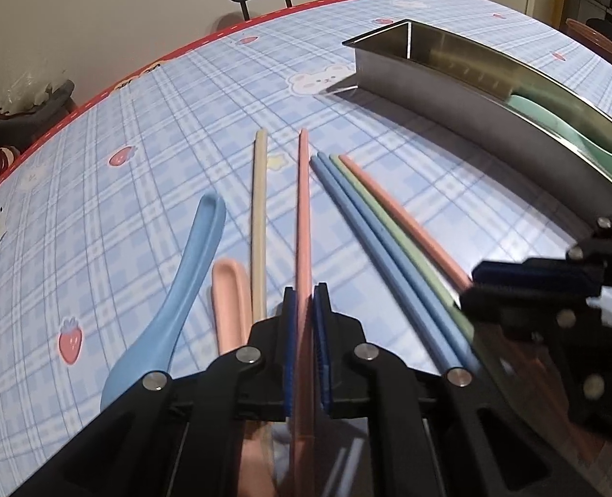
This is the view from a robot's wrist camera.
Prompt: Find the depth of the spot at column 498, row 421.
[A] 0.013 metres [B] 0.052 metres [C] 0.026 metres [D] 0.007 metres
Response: [B]

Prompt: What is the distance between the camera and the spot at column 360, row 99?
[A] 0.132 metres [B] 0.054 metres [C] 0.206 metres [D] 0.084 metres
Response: [C]

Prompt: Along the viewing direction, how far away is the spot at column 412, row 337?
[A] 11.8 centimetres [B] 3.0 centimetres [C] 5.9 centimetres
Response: [A]

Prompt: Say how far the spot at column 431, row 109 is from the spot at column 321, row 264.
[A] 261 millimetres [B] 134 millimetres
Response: [B]

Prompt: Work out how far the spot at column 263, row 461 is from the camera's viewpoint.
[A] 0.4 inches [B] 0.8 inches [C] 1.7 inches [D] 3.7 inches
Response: [D]

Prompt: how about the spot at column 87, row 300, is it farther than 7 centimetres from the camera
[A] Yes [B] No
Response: [A]

